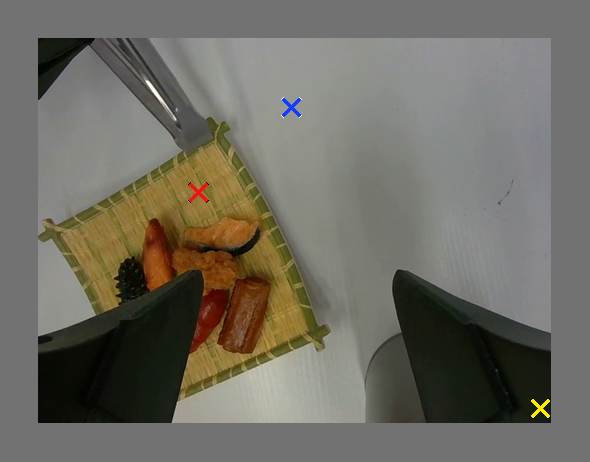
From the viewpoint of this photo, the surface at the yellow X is 6.0 centimeters away.
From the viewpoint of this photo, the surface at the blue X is 31.0 centimeters away.
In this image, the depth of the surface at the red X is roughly 32.3 centimeters.
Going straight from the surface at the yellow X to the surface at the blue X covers 29.4 centimeters.
